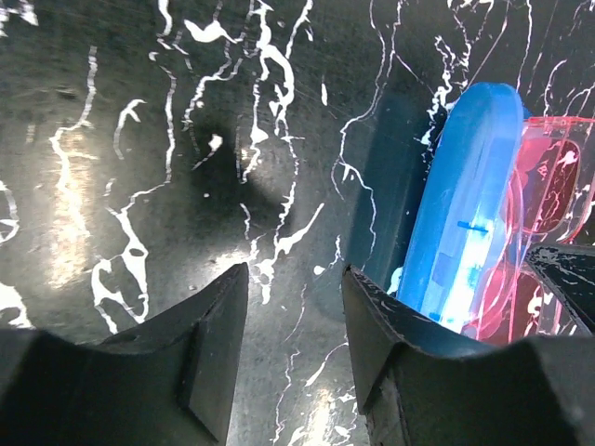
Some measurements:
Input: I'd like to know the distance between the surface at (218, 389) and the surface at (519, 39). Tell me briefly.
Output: Somewhere around 24.2 cm.
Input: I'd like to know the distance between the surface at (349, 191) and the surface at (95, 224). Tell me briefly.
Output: Somewhere around 12.8 cm.
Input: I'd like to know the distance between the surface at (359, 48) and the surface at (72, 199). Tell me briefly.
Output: Somewhere around 15.4 cm.
